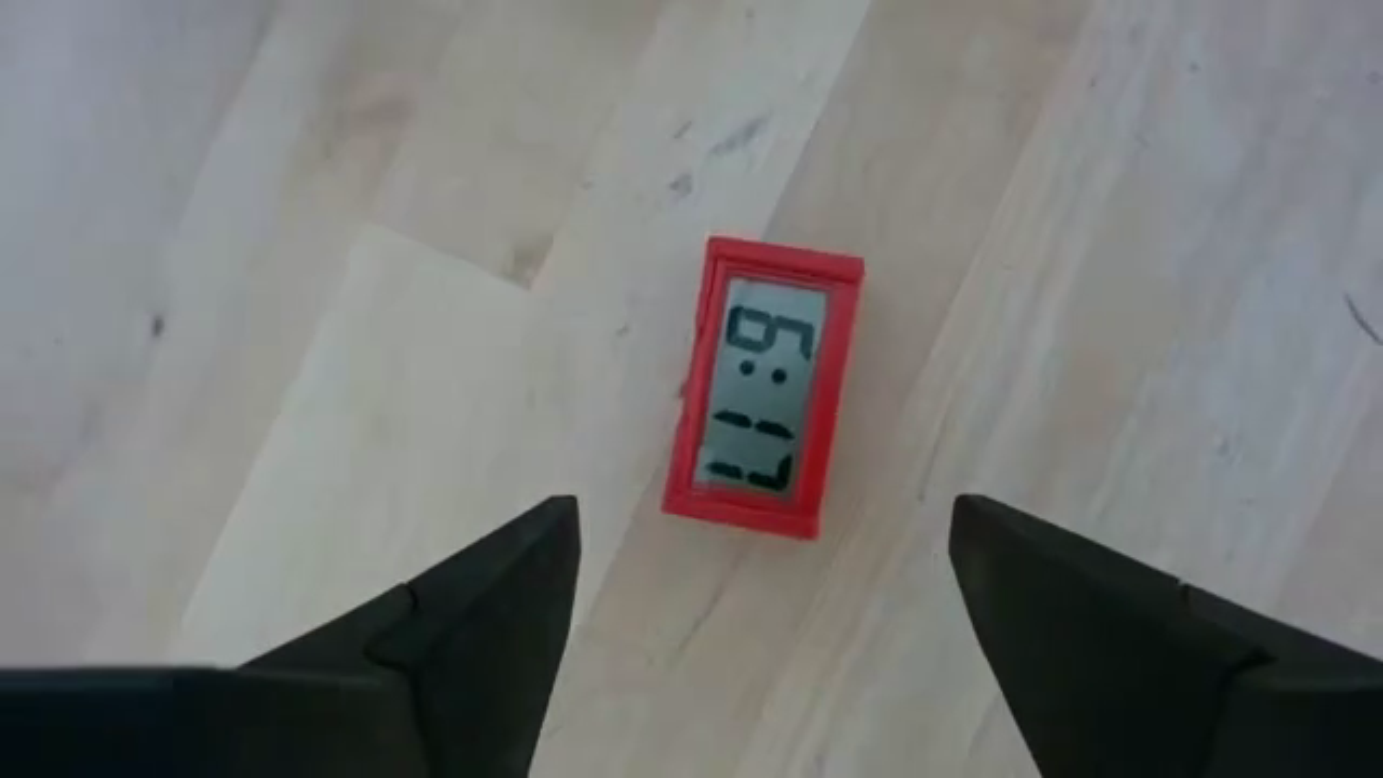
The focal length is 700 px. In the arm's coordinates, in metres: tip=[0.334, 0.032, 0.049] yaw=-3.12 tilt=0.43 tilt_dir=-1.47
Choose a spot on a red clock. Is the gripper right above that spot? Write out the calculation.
Red clock: pixel (766, 416)
Going straight down, the gripper lands at: (752, 501)
Error right in the image ≈ 0.002 m
Error up in the image ≈ 0.017 m
Image right, in the arm's axes = (cos(yaw), sin(yaw)) = (cos(-3.12), sin(-3.12)) = (-1.000, -0.022)
Image up, in the arm's axes = (-sin(yaw), cos(yaw)) = (0.022, -1.000)
Move = error right × image right + error up × image up = 0.002 × (-1.000, -0.022) + 0.017 × (0.022, -1.000) = (-0.002, -0.017) m
Goal = tip + move = (0.334, 0.032) + (-0.002, -0.017) = (0.332, 0.015) m
Length of the move = √((-0.002)² + (-0.017)²) = 0.017 m
Lined up (within 0.02 m)? 0.017 < 0.02, so yes
